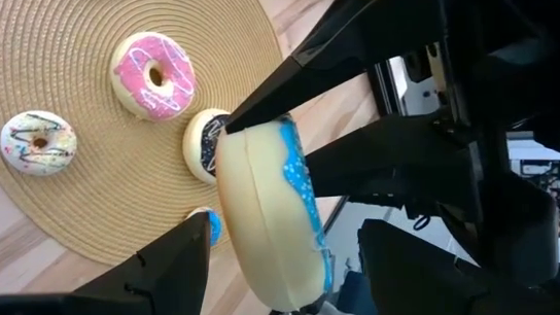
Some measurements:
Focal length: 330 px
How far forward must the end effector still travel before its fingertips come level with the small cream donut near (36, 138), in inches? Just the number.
5.7
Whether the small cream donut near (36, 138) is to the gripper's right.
No
